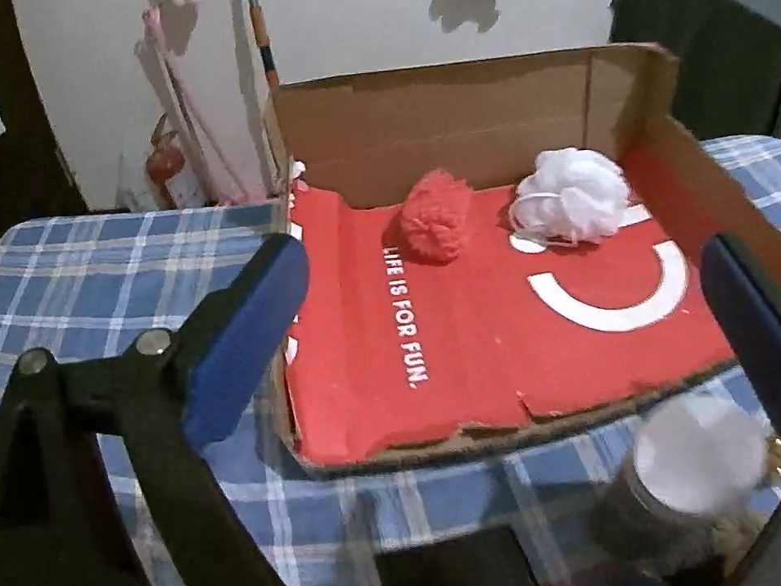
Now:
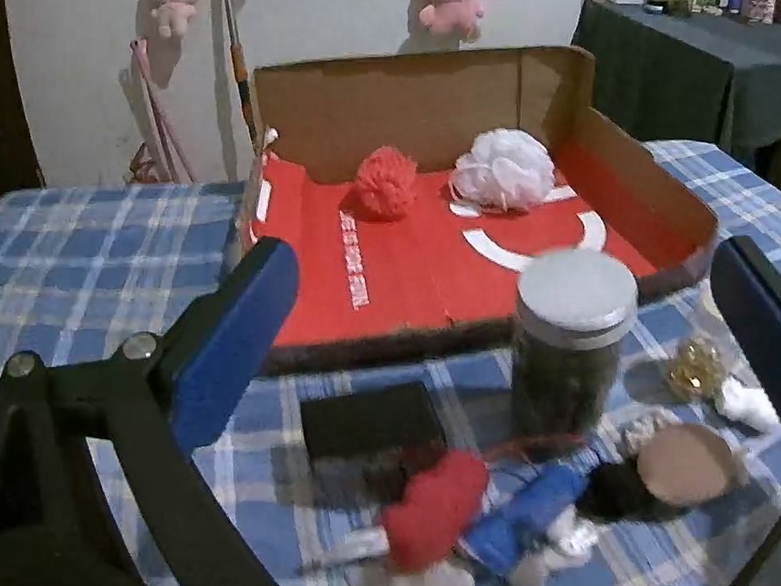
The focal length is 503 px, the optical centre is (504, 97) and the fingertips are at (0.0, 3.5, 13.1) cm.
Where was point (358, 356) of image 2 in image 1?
[423, 457]
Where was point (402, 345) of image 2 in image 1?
[471, 442]
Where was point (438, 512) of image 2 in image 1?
out of view
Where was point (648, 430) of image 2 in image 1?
[733, 530]
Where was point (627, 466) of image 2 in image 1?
[710, 565]
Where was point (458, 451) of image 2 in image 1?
out of view
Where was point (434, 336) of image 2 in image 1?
[506, 431]
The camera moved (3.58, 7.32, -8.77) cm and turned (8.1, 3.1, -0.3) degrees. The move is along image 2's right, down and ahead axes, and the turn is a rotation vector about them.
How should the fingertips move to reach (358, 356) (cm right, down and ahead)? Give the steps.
Same point in image 1: (423, 457)
Lens distortion: too large to triangulate
Depth: about 28.9 cm
Right of the camera: about -9.6 cm
Down from the camera: about 17.0 cm
From the fingertips = (right, down, depth) - fingertips = (-9.6, 17.0, 28.9) - (0.0, 3.5, 13.1) = (-9.6, 13.5, 15.8) cm
Between the fingers? no
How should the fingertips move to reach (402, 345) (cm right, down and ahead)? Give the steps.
Same point in image 1: (471, 442)
Lens distortion: too large to triangulate
Depth: about 29.4 cm
Right of the camera: about -6.6 cm
Down from the camera: about 16.1 cm
From the fingertips = (right, down, depth) - fingertips = (-6.6, 16.1, 29.4) - (0.0, 3.5, 13.1) = (-6.6, 12.6, 16.3) cm
Between the fingers? no
